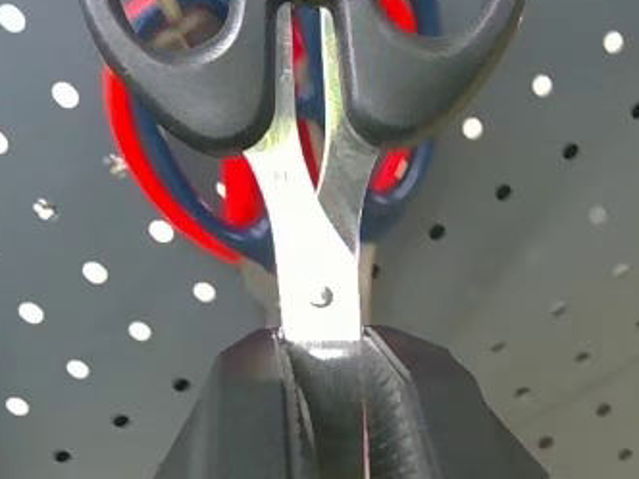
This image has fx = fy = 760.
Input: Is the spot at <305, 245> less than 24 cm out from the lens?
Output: yep
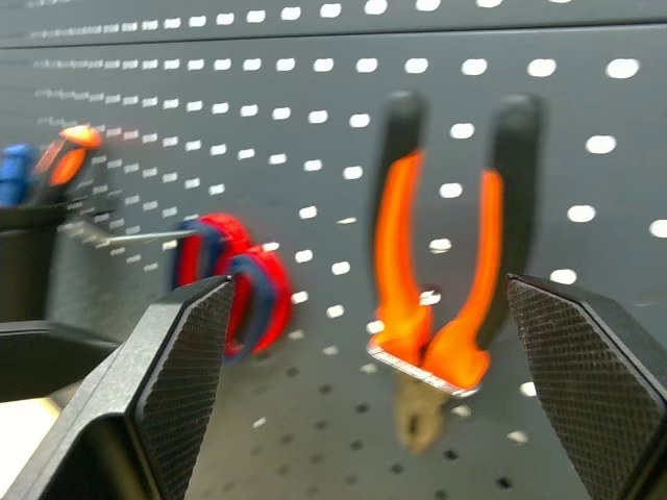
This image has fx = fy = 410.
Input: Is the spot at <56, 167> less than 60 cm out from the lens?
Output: yep
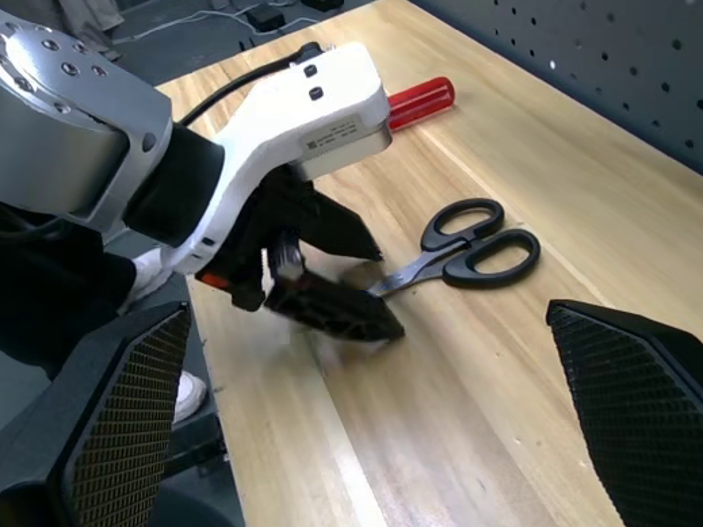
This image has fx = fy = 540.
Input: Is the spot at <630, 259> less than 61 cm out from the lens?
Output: yep
